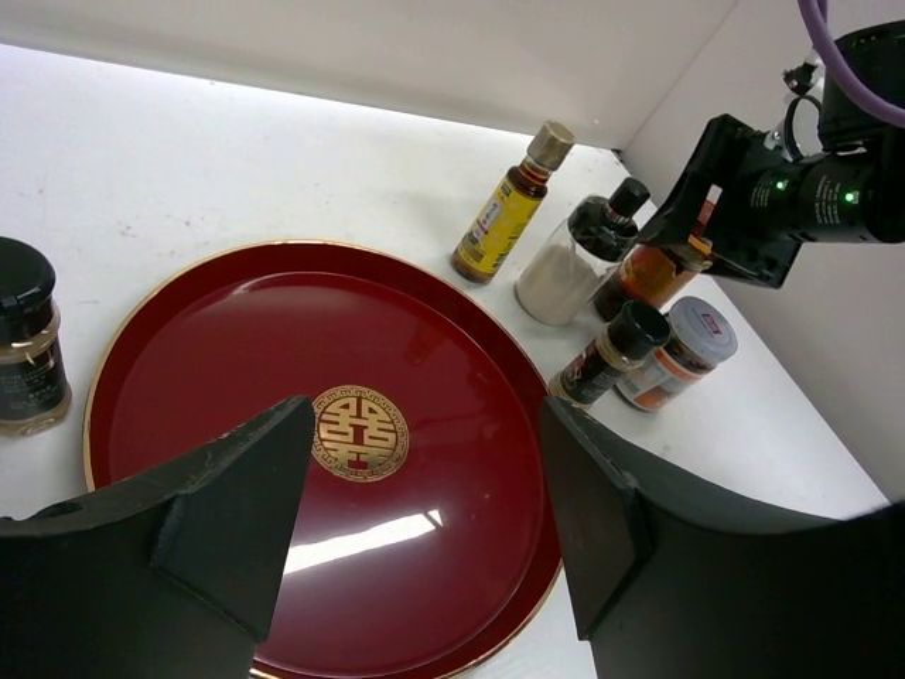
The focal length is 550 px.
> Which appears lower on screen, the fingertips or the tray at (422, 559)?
the tray at (422, 559)
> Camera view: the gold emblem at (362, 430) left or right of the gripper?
left
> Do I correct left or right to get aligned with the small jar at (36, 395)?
left
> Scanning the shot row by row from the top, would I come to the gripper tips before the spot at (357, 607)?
yes
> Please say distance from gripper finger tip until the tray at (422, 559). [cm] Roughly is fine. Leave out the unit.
21
